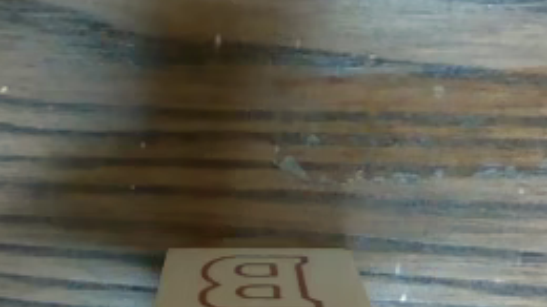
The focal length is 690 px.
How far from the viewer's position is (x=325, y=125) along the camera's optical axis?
0.110 m

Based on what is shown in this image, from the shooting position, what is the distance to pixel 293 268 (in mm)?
105

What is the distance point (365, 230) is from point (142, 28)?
4.9 cm

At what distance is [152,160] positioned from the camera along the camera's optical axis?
0.110m

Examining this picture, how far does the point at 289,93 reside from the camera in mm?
109

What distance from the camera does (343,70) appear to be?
0.108 meters

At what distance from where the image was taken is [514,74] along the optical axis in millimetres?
110

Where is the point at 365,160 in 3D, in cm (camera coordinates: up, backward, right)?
(-0.1, -11.2, 1.5)

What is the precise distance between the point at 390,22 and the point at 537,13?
0.89 inches

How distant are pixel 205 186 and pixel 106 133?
18 mm

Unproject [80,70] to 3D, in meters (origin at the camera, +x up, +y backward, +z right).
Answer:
(0.013, -0.106, -0.030)

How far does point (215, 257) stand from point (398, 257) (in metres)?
0.031

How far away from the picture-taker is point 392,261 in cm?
11.6

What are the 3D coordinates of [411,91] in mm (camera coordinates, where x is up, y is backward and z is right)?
(10, -110, 22)

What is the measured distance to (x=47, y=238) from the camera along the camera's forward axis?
0.369ft

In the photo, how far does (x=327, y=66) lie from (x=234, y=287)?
37 millimetres

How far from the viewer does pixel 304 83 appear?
10.8cm

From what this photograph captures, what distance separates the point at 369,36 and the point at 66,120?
50mm
